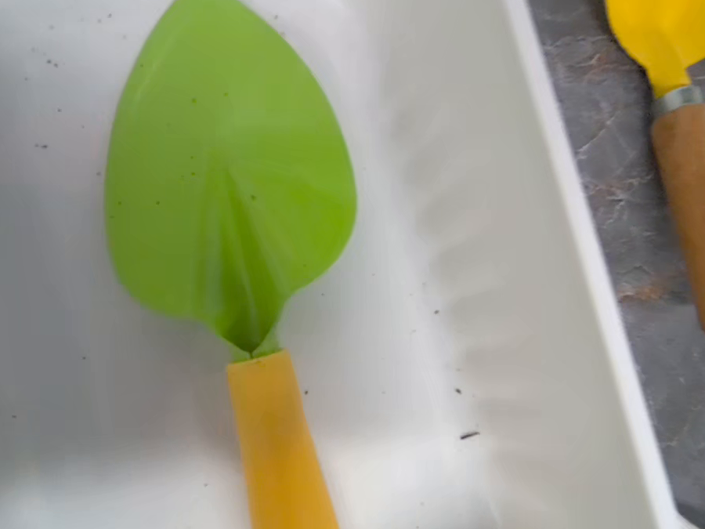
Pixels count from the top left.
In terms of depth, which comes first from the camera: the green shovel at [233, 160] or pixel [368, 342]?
The green shovel at [233, 160]
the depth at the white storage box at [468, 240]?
Around 15.4 cm
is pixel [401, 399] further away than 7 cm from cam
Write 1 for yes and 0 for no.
1
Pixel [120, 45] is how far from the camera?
Around 16.4 cm
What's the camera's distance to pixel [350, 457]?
Around 16.3 cm
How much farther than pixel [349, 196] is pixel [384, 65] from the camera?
Around 2.5 cm
